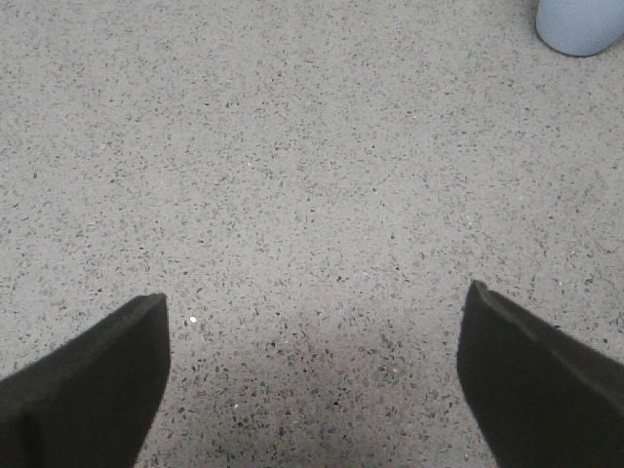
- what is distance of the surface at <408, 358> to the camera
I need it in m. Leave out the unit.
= 0.246
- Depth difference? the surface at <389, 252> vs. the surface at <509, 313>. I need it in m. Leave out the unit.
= 0.181
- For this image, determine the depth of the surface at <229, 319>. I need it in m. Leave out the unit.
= 0.255
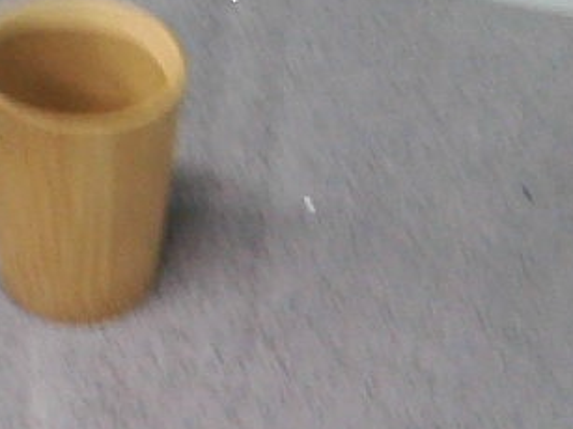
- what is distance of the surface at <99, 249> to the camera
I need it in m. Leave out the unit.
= 0.369
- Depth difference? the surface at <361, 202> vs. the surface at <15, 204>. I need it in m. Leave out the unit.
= 0.161
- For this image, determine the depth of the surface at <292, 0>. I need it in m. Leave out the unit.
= 0.619
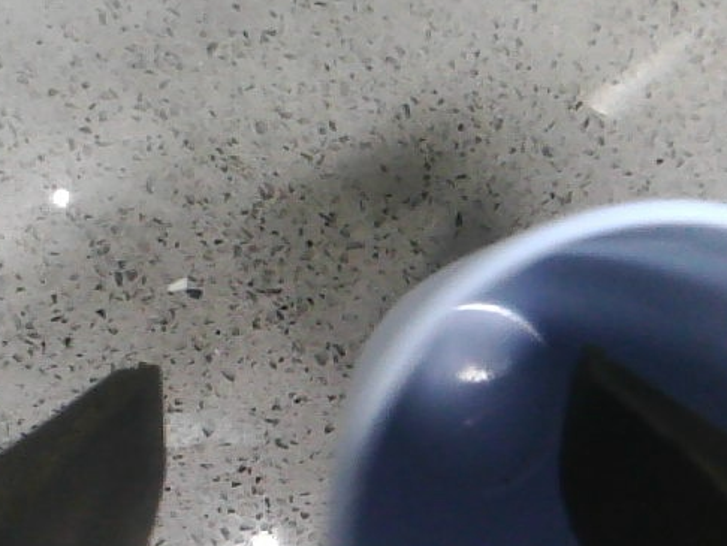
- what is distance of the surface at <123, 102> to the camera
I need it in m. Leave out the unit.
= 0.182
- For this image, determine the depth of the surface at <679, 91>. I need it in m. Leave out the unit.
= 0.192
